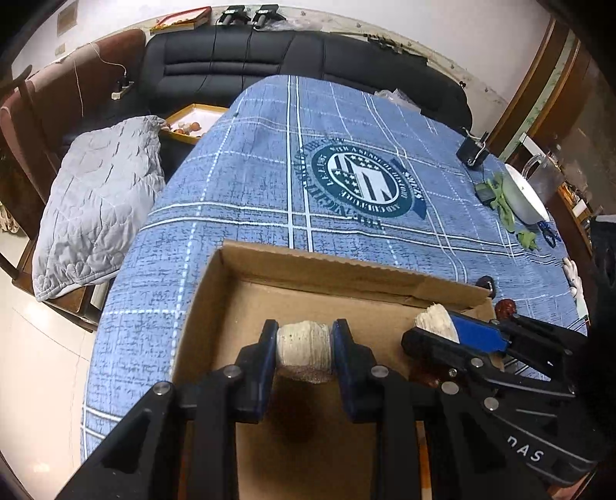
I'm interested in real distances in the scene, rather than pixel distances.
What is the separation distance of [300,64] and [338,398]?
1185 mm

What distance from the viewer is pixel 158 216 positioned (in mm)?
155

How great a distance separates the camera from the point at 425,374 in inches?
4.93

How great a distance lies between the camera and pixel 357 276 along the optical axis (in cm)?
13.7

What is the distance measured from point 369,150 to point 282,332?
26.5cm

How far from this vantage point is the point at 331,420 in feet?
0.373

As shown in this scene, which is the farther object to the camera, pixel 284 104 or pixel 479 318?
pixel 284 104

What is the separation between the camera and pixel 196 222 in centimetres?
15.6

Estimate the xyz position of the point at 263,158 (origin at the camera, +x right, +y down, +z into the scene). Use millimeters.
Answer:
(-40, -104, 213)

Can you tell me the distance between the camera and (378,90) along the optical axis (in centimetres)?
85.8

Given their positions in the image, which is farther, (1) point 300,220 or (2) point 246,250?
(1) point 300,220

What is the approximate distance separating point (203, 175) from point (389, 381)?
0.200 m

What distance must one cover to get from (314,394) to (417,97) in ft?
4.249

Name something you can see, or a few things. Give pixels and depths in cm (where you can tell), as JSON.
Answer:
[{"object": "round printed emblem", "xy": [364, 180], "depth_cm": 23.4}, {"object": "white bowl", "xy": [525, 196]}, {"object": "black sofa", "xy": [269, 57]}]

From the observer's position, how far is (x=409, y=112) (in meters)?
0.407

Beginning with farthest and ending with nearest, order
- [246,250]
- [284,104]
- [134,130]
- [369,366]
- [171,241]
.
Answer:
1. [134,130]
2. [284,104]
3. [171,241]
4. [246,250]
5. [369,366]

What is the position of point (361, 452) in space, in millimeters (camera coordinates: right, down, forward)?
(34, 112, 106)

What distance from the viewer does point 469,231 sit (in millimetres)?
238
